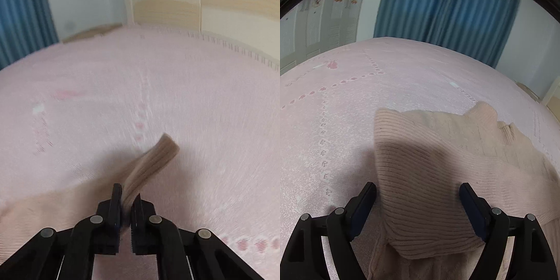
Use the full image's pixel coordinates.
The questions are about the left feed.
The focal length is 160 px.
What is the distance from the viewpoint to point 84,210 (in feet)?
0.467

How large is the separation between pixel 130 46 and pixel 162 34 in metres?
0.373

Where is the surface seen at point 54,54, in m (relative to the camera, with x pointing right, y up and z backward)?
(-0.450, 0.473, -0.683)

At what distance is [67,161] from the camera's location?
0.189 meters

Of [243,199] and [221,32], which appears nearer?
[243,199]

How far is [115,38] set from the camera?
2.427 feet

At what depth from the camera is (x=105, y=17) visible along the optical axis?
1.566m

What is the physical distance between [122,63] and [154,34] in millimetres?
554

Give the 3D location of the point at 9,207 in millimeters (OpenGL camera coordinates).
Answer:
(-167, -86, -139)

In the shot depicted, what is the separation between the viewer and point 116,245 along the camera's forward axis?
0.201ft

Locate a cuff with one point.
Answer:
[153, 163]

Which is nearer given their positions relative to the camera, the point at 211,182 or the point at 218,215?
the point at 218,215

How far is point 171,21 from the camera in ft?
2.949

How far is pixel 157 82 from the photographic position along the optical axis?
32.1 cm

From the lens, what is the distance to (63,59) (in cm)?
55.8

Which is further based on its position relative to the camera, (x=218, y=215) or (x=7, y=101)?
(x=7, y=101)

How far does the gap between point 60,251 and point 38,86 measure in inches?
18.23

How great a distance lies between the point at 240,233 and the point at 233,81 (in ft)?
1.157
